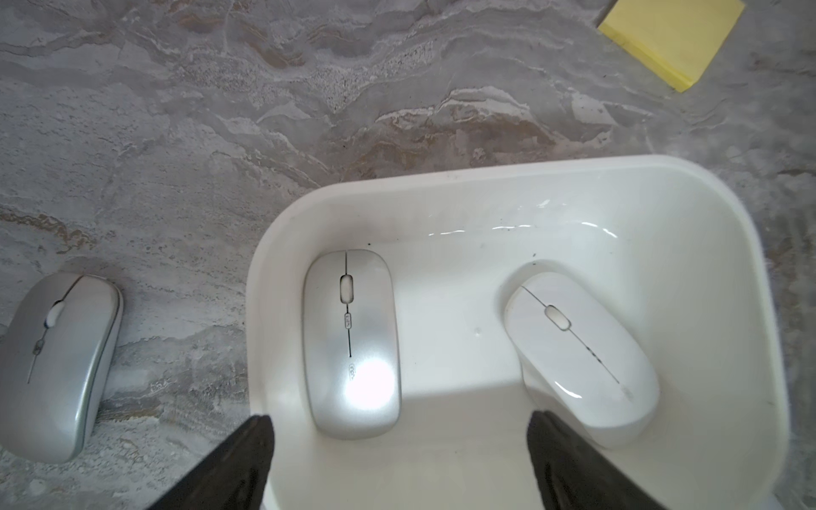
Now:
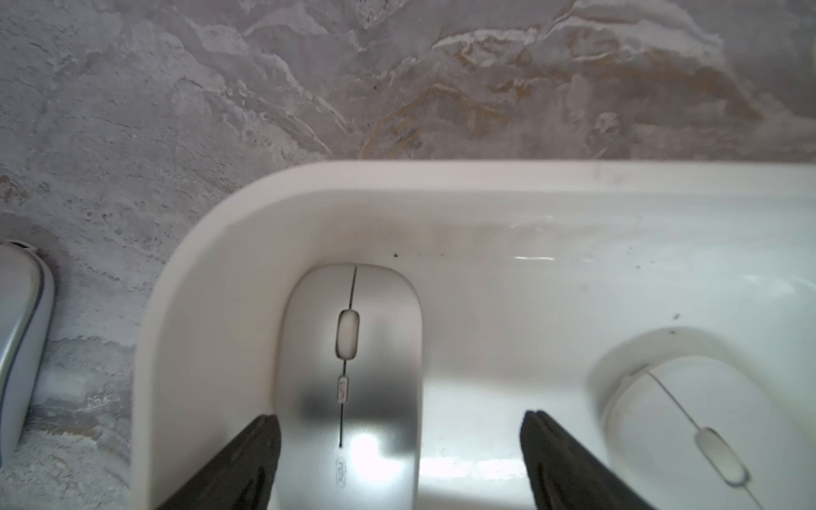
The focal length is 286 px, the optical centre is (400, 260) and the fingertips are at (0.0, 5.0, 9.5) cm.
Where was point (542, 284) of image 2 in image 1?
[458, 247]
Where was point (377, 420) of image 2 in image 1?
[371, 337]
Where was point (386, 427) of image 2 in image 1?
[378, 341]
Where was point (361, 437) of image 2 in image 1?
[362, 348]
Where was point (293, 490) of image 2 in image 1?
[323, 395]
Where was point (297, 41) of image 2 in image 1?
[292, 123]
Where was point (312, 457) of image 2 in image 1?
[332, 369]
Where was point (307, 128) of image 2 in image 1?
[303, 174]
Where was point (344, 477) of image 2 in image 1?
[354, 374]
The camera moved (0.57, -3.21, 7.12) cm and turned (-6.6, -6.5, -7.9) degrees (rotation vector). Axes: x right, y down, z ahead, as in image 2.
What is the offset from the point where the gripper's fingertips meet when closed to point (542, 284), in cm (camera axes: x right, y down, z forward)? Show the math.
Same point in image 1: (458, 247)
Lens distortion: small
With the camera's turn undone = (458, 247) rotated by (6.6, 6.5, 7.9) degrees = (497, 224)
Disparity in y = 224 − 284 = -60 px
Pixels from centre = 224 − 260 = -36 px
Depth = (focal length × move down − pixels from centre × move ahead) ÷ disparity = (286 × (-3.21) − (-36) × 7.12) ÷ (-60) = (-918.06 − (-256.32)) ÷ (-60) = -661.74 ÷ (-60) = 11.0 cm
Right of the camera = (x − centre x) × depth ÷ focal length = (542 − 400) × 11.0 ÷ 286 = 5.5 cm
Down from the camera = (y − centre y) × depth ÷ focal length = (284 − 260) × 11.0 ÷ 286 = 0.9 cm
From the fingertips = (right, down, depth) − fingertips = (5.5, 0.9, 11.0) − (0.0, 5.0, 9.5) = (5.5, -4.1, 1.5) cm
Is that point where the fingertips would close? no
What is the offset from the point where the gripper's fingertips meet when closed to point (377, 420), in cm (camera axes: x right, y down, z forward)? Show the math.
Same point in image 1: (371, 337)
Lens distortion: small
With the camera's turn undone = (371, 337) rotated by (6.6, 6.5, 7.9) degrees = (396, 300)
Disparity in y = 300 − 420 = -120 px
Pixels from centre = 300 − 260 = 40 px
Depth = (focal length × move down − pixels from centre × move ahead) ÷ disparity = (286 × (-3.21) − 40 × 7.12) ÷ (-120) = (-918.06 − 284.8) ÷ (-120) = -1202.86 ÷ (-120) = 10.0 cm
Right of the camera ≈ -0.8 cm
Down from the camera ≈ 5.2 cm
From the fingertips = (right, down, depth) − fingertips = (-0.8, 5.2, 10.0) − (0.0, 5.0, 9.5) = (-0.8, 0.2, 0.5) cm
Is that point where the fingertips would close? yes
